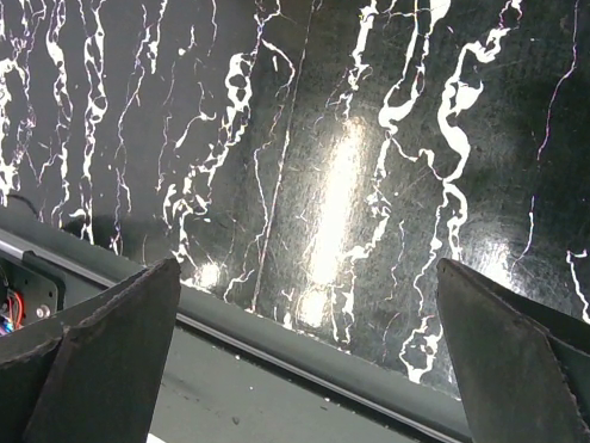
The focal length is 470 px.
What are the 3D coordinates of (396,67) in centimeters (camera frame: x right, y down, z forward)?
(6.8, -10.3, 30.8)

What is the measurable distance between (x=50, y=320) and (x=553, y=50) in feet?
0.949

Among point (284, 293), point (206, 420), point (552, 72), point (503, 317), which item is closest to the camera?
point (503, 317)

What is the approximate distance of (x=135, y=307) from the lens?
11.4 cm

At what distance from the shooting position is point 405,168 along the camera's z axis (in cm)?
31.6

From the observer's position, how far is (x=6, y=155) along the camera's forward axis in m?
0.513

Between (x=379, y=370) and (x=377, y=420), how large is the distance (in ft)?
0.127

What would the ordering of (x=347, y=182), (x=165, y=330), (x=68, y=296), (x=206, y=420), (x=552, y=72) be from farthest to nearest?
(x=68, y=296) → (x=206, y=420) → (x=347, y=182) → (x=552, y=72) → (x=165, y=330)

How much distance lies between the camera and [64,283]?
1.625 feet

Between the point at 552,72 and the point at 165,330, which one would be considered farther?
the point at 552,72

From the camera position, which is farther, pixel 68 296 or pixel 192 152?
pixel 68 296

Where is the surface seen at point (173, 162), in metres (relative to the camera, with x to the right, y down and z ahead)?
(-0.105, -0.051, 0.407)

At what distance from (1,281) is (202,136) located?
0.305 m

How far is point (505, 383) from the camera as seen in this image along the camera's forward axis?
0.313 feet

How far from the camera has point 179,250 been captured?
16.49 inches

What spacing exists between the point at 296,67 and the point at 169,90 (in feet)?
0.399

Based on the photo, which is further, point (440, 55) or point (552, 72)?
point (440, 55)

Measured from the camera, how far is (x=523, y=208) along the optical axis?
0.285 meters

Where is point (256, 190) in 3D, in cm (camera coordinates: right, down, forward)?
(-3.0, -2.5, 37.2)

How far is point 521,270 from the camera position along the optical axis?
0.291m

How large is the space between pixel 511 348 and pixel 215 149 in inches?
12.75

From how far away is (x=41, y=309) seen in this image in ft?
1.664
